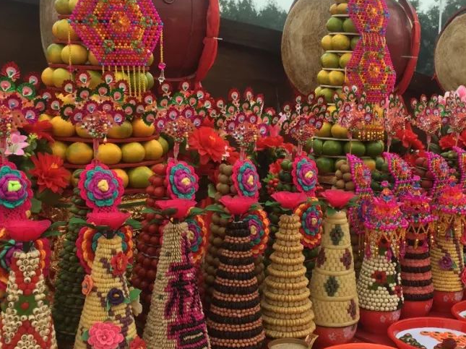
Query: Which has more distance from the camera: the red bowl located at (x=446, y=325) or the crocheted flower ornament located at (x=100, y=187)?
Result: red bowl
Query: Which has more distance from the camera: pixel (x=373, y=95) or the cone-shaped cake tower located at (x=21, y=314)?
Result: pixel (x=373, y=95)
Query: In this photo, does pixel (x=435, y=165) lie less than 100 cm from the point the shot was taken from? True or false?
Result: False
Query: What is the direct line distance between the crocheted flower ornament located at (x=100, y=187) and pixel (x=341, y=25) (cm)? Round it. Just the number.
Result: 136
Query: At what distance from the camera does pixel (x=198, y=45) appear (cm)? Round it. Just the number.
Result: 252
